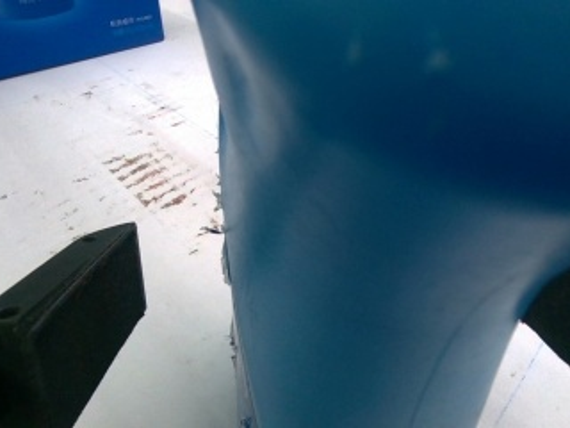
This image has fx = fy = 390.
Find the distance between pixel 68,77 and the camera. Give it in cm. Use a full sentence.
The estimated depth of pixel 68,77 from the camera is 37 cm.
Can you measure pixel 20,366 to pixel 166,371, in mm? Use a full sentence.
Between pixel 20,366 and pixel 166,371, the distance is 108 mm.
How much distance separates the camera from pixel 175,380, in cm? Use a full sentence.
In this image, the depth of pixel 175,380 is roughly 15 cm.
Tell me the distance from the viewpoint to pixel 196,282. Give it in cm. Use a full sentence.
In this image, the depth of pixel 196,282 is roughly 19 cm.
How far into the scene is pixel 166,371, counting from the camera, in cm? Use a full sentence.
Looking through the camera, pixel 166,371 is about 16 cm away.
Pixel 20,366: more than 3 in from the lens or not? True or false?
false
